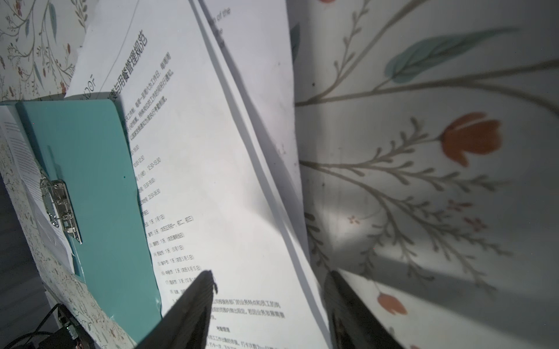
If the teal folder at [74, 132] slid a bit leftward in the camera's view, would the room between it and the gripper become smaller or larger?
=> larger
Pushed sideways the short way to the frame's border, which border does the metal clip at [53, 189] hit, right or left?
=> left
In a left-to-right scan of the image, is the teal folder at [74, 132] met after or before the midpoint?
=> before
